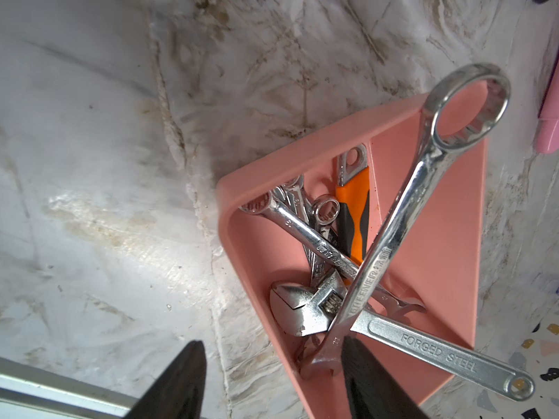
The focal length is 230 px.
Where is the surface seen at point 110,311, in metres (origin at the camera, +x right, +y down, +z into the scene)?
(-0.120, 0.068, 0.162)

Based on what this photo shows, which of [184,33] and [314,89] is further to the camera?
[314,89]

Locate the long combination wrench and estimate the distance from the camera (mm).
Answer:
[411,203], 127 mm

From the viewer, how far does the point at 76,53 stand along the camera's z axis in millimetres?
122

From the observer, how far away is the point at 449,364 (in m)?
0.204

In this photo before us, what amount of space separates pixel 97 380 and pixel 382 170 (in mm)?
273

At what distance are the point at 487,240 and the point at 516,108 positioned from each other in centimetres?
15.9

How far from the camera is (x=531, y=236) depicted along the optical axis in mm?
379

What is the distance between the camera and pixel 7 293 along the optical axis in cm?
13.7

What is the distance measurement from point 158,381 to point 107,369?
0.509 ft

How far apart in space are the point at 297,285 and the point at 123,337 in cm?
13.7

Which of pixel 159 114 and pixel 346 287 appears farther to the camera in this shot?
pixel 346 287

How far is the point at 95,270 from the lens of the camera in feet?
0.497

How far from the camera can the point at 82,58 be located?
12.3cm

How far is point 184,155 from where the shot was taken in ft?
0.503

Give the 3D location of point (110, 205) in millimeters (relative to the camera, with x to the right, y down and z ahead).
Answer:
(-105, -2, 144)

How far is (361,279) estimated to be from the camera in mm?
160

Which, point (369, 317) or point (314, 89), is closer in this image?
point (314, 89)
